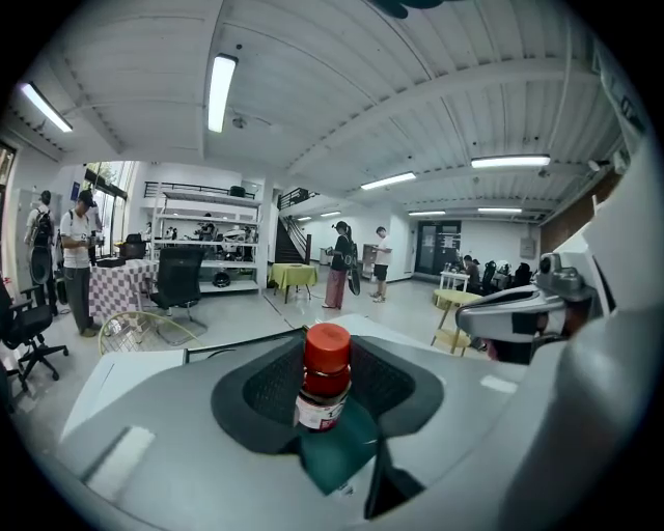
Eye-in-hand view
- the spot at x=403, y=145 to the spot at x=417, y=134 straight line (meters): 0.4
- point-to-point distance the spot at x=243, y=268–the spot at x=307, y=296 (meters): 1.8
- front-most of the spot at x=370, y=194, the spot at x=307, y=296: spot at x=307, y=296
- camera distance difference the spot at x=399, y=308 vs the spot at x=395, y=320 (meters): 0.6
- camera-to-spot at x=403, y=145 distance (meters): 2.2
